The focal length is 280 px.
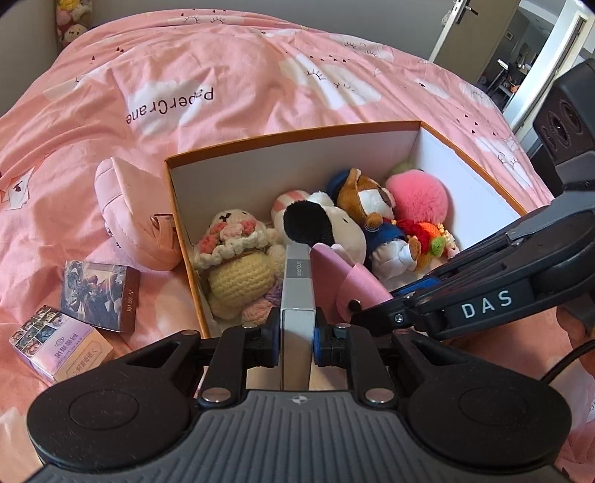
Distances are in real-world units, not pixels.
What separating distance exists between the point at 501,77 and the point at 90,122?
504.2 centimetres

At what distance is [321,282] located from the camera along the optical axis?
0.610 feet

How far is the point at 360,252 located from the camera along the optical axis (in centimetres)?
23.6

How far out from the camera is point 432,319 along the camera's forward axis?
0.358 ft

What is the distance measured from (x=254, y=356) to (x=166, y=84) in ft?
1.54

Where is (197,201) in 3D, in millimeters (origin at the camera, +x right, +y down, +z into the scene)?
(-92, -42, 237)

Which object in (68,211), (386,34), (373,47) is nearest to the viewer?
(68,211)

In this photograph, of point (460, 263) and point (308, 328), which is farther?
point (460, 263)

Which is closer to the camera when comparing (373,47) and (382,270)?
(382,270)

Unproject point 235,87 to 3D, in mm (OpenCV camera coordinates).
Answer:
(-107, -269, 401)

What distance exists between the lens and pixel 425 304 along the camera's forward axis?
110mm

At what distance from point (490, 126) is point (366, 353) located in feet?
3.10

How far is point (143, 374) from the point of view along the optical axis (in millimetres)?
61

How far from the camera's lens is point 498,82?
2937 millimetres

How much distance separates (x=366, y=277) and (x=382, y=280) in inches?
4.20

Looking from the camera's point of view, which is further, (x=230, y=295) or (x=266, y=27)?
(x=266, y=27)

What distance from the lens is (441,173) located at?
29.6 cm

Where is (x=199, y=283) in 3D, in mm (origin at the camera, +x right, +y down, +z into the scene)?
(-75, 27, 201)

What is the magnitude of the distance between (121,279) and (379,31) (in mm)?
2096

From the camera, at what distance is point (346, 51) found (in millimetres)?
665

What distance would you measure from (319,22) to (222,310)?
6.619 ft

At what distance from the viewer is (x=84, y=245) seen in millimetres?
236

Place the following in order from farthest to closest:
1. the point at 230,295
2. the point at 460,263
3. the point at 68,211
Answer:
1. the point at 68,211
2. the point at 230,295
3. the point at 460,263
